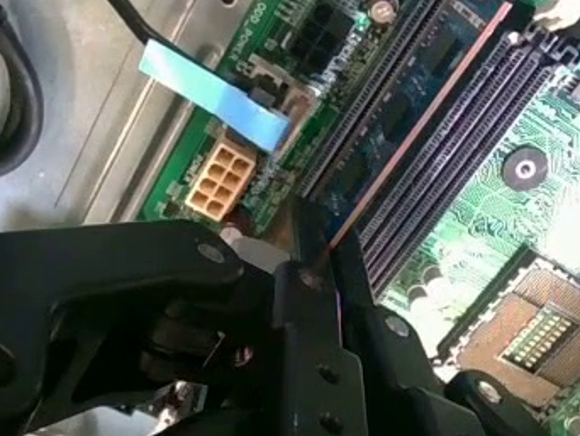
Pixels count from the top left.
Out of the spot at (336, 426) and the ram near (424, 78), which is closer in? the spot at (336, 426)
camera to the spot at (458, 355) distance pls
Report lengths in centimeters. approximately 19.6 cm
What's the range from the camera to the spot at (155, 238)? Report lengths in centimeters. approximately 10.7 cm
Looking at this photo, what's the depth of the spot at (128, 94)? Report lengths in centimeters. approximately 17.8 cm
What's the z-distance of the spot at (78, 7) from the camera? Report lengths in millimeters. approximately 170 mm
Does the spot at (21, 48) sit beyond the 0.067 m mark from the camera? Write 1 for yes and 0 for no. 1
